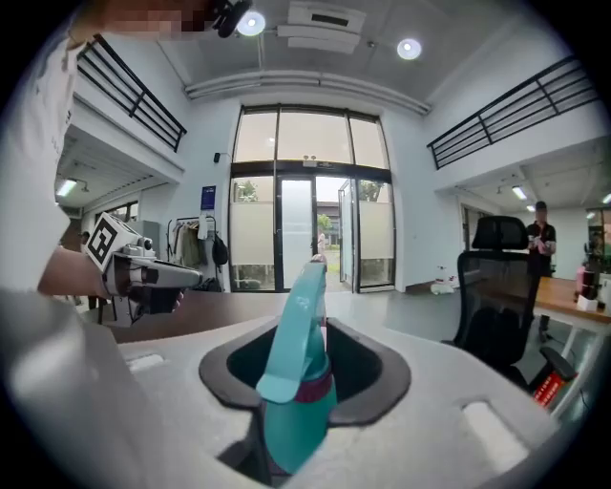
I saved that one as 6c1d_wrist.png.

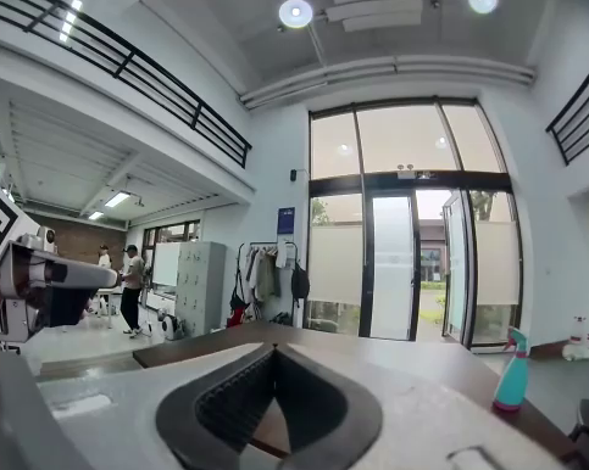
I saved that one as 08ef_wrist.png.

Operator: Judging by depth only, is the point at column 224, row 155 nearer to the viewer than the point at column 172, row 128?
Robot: Nope
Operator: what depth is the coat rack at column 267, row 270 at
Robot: About 2.41 metres.
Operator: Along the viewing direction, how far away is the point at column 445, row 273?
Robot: 2.47 metres, roughly.
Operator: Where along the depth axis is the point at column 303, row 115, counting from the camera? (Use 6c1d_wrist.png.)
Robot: I'd estimate 2.58 metres.
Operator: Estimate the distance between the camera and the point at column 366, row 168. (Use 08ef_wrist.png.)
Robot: It's about 2.90 metres away.
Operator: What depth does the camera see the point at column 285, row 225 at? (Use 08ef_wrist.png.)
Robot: Around 2.89 metres.
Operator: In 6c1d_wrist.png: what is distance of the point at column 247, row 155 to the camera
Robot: Somewhere near 2.52 metres.
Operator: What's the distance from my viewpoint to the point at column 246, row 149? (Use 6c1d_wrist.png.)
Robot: It's 2.51 metres away.
